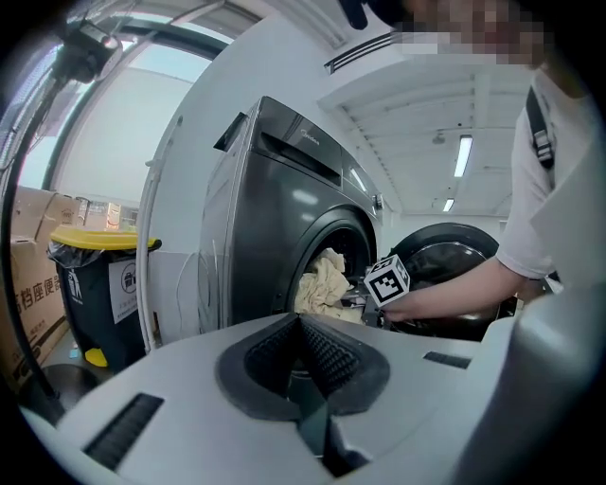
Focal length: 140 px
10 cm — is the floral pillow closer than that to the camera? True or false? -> no floral pillow in view
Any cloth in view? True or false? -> true
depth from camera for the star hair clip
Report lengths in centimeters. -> no star hair clip visible
